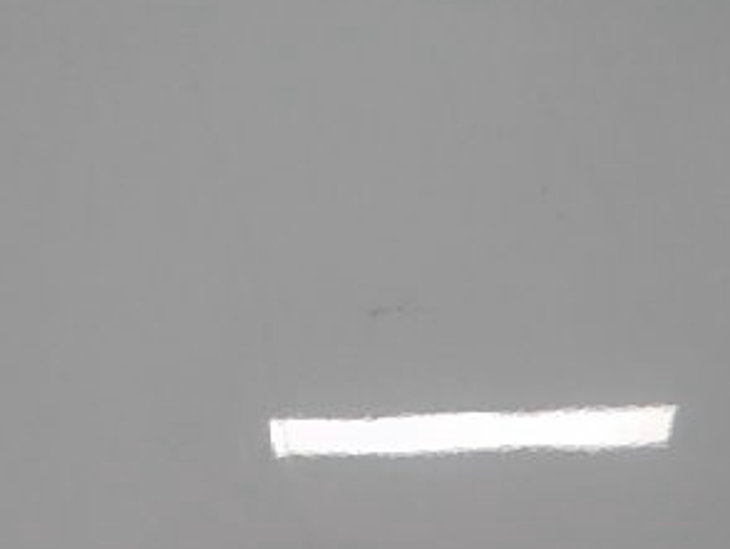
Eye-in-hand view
Prompt: What's the depth of point x=294, y=63 in this frame? (in mm) Reply in plain English.
Response: The depth of point x=294, y=63 is 337 millimetres.

Prompt: What's the depth of point x=721, y=140 in this frame? (in mm) Reply in plain English.
Response: The depth of point x=721, y=140 is 333 millimetres.

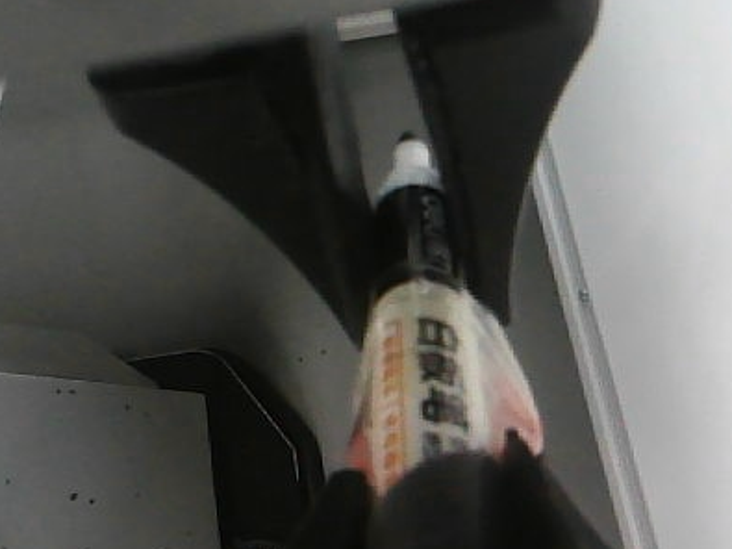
Prompt: What's the depth of point x=243, y=51 in this frame? (in mm) Reply in plain English.
Response: The depth of point x=243, y=51 is 113 millimetres.

Prompt: What's the depth of point x=304, y=15 in this frame? (in mm) Reply in plain English.
Response: The depth of point x=304, y=15 is 90 millimetres.

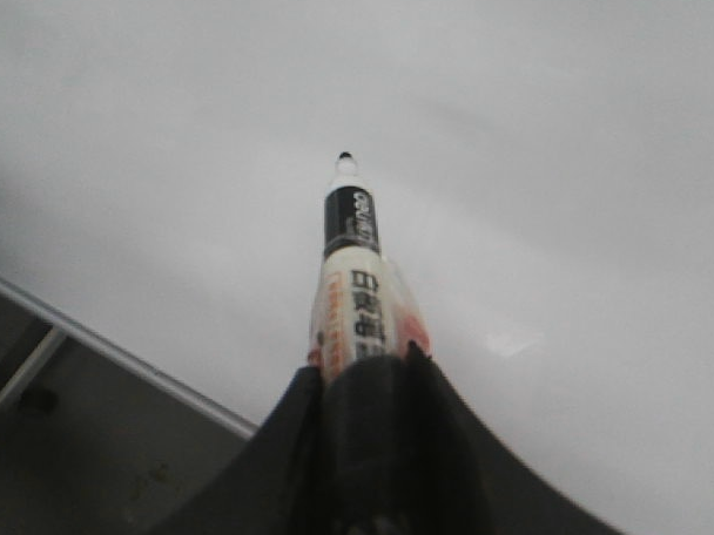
Prompt: What's the depth of point x=163, y=304 in this frame? (in mm) Reply in plain English.
Response: The depth of point x=163, y=304 is 426 millimetres.

Prompt: What's the depth of point x=311, y=431 in this frame? (in mm) Reply in plain English.
Response: The depth of point x=311, y=431 is 88 millimetres.

